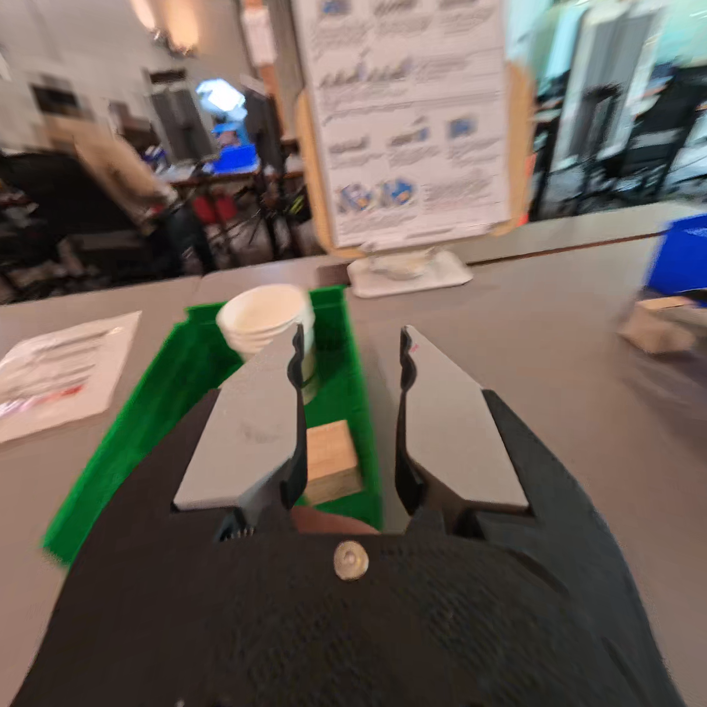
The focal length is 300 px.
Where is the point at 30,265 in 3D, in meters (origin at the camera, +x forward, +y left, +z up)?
(2.066, 2.248, 0.614)

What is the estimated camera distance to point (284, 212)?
94.05 inches

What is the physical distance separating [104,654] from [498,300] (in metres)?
0.563

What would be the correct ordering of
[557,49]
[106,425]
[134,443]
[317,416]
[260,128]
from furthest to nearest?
[557,49], [260,128], [106,425], [317,416], [134,443]

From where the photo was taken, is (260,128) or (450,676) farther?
(260,128)

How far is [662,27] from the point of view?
0.709 meters

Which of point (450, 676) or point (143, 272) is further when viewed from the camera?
point (143, 272)

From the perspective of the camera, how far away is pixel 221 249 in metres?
2.801

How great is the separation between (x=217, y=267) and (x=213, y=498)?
2.698 m

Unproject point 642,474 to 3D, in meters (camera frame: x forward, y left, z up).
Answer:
(0.274, -0.267, -0.111)

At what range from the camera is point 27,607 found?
24.4 cm

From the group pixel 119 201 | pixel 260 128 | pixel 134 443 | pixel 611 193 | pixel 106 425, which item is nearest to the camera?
pixel 134 443

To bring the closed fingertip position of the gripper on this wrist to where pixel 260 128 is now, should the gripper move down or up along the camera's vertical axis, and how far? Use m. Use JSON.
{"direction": "up", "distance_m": 1.168}

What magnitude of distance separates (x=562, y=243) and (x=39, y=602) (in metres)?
0.935

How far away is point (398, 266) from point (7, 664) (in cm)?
67.4

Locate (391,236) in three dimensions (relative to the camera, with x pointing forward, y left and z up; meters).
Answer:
(0.463, -0.059, 0.182)

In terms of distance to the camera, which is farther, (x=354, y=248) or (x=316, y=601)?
(x=354, y=248)

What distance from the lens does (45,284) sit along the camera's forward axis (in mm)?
2415

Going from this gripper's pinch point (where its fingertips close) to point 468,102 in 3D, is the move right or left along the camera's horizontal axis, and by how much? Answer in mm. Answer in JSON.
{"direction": "right", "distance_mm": 165}

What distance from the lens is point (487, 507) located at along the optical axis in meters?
0.062

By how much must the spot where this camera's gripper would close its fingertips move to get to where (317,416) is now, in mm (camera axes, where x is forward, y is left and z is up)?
(205, 43, -90)

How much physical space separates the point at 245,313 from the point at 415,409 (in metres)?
0.261

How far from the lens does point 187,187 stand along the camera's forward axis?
187.6 cm

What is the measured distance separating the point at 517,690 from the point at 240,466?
5.9 cm

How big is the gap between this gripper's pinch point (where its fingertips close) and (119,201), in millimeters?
1788

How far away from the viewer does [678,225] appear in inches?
17.65

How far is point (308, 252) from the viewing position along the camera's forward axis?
2.579 m
